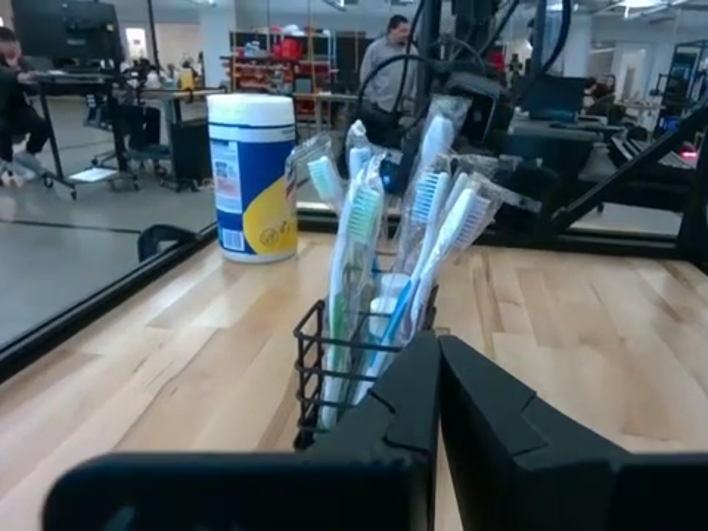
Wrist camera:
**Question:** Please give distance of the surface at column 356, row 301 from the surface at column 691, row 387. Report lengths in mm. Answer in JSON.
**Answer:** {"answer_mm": 335}

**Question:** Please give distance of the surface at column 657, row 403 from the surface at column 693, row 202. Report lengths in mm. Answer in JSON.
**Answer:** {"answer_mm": 426}

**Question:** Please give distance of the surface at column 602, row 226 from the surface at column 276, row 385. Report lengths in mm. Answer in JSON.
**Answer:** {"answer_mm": 607}

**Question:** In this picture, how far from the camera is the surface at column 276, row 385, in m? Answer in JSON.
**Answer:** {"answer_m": 0.408}

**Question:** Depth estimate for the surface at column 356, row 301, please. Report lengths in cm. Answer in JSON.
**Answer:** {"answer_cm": 29.4}

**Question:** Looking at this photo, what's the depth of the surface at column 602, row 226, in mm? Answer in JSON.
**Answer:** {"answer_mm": 752}

